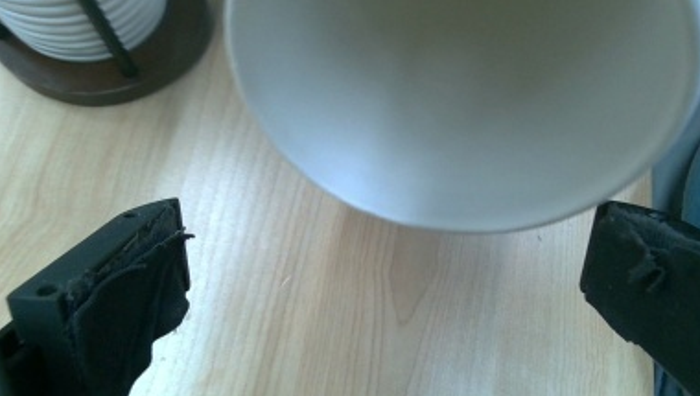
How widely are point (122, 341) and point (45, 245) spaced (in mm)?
146

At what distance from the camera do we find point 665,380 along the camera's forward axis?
0.624 ft

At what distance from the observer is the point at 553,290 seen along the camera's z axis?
0.20 metres

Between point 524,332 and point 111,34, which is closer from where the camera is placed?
point 111,34

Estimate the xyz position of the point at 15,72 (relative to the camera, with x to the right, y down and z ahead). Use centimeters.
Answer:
(-16.1, -6.0, 18.9)

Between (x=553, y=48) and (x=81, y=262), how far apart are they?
0.342 ft

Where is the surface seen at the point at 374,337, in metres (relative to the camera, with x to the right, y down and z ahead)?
(0.011, 0.064, 0.181)

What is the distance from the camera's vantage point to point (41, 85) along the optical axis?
0.619ft

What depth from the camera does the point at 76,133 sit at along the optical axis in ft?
0.63

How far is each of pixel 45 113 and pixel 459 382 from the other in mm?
237

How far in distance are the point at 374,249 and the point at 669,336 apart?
13.6 cm

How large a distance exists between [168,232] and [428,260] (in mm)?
139

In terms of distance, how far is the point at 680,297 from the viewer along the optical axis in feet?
0.20

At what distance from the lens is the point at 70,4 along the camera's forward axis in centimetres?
16.1

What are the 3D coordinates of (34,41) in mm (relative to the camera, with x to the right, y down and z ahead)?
(-145, -72, 181)

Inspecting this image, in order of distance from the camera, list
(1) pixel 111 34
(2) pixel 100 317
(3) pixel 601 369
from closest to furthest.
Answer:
(2) pixel 100 317 < (1) pixel 111 34 < (3) pixel 601 369

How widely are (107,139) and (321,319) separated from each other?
136 millimetres

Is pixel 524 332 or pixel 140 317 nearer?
pixel 140 317

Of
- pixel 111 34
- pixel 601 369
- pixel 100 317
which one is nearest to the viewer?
pixel 100 317

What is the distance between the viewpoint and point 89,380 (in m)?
0.06

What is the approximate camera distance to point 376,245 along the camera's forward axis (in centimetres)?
19.5

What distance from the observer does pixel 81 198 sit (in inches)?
7.24
